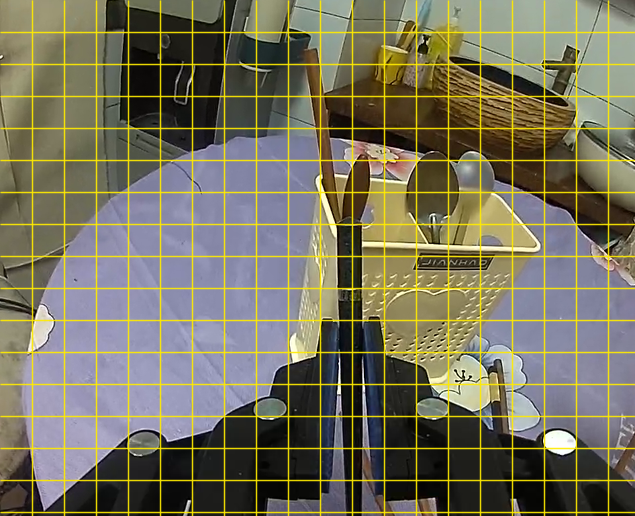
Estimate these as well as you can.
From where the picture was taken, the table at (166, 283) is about 36 centimetres away.
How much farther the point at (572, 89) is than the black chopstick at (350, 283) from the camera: 89 centimetres.
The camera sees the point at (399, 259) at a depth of 22 centimetres.
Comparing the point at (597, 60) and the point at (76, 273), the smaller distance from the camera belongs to the point at (76, 273).
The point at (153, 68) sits 87 centimetres from the camera.
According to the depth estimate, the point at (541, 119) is 77 centimetres from the camera.
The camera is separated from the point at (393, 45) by 117 centimetres.
